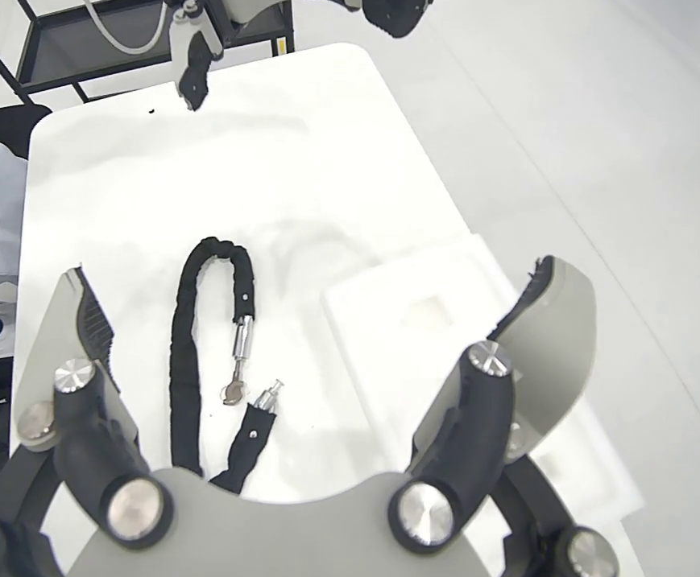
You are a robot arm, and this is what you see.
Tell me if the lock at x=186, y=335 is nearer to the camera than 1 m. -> yes
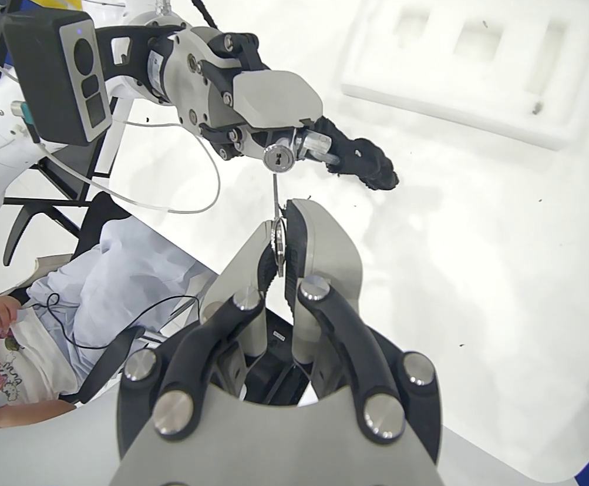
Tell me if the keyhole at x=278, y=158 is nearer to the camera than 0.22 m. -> yes
